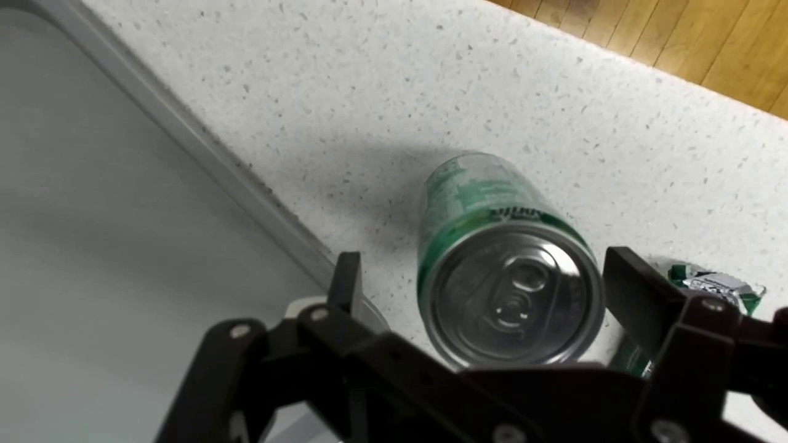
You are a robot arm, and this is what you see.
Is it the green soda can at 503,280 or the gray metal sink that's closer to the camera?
green soda can
